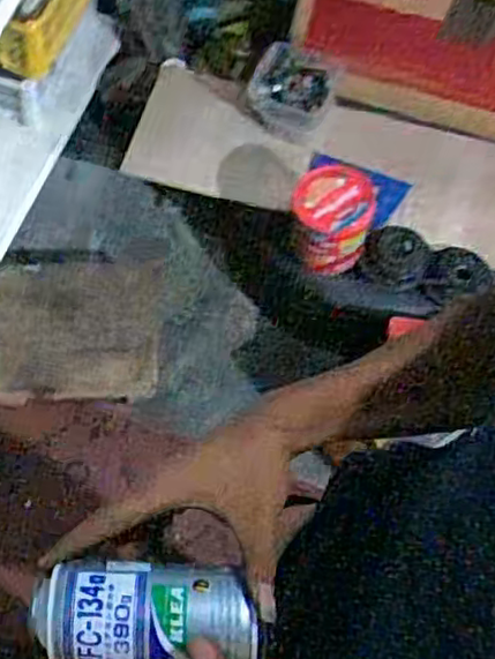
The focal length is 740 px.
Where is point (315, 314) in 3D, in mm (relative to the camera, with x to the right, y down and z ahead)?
(128, -24, 1544)

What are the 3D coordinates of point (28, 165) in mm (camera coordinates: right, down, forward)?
(-513, -377, 1697)

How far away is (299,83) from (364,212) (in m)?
0.372

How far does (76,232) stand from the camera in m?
1.732

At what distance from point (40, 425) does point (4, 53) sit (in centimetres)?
77.3

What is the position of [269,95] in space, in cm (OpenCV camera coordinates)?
(3.3, -48.2, 163.6)

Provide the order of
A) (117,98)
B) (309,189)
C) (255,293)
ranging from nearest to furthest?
(309,189)
(255,293)
(117,98)

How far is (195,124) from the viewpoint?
63.59 inches

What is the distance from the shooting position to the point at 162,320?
1577 millimetres

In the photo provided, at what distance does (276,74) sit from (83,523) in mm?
1026

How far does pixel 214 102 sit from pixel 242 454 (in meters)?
0.745

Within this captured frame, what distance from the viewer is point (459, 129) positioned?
1723 mm

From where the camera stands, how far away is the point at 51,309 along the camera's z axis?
5.031 feet

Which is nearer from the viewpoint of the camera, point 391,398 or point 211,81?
point 391,398

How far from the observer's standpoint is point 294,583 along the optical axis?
1.761 feet

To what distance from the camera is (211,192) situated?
1.648 meters

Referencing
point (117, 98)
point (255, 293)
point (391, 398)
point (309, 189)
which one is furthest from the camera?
point (117, 98)

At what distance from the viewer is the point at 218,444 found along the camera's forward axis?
5.227ft

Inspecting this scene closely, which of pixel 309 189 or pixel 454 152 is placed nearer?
pixel 309 189

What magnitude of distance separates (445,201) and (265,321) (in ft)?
1.623

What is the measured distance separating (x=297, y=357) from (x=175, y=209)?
19.11 inches

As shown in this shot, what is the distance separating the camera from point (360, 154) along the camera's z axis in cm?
169.8
